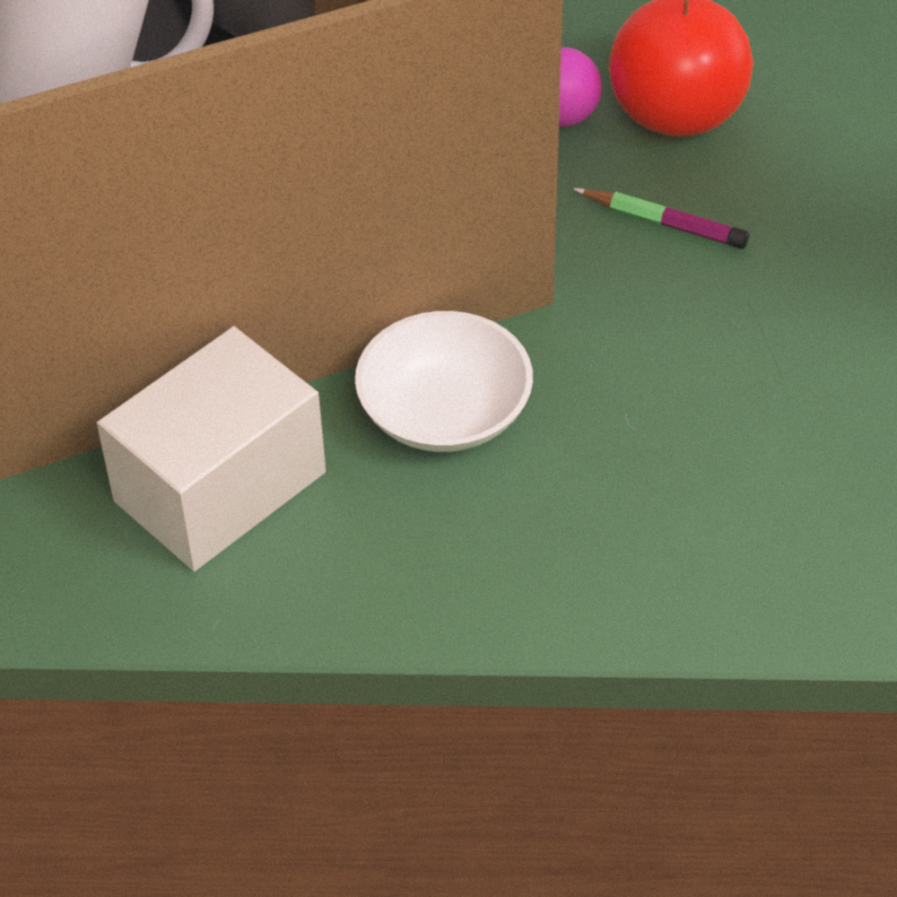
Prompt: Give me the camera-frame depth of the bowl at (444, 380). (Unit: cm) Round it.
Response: 109

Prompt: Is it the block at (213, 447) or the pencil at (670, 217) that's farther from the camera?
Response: pencil

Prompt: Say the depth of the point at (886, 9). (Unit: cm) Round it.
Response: 127

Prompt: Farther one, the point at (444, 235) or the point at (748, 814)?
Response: point at (748, 814)

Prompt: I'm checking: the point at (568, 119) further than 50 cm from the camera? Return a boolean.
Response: true

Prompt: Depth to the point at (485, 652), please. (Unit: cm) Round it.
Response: 99

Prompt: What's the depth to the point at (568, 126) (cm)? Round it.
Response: 120

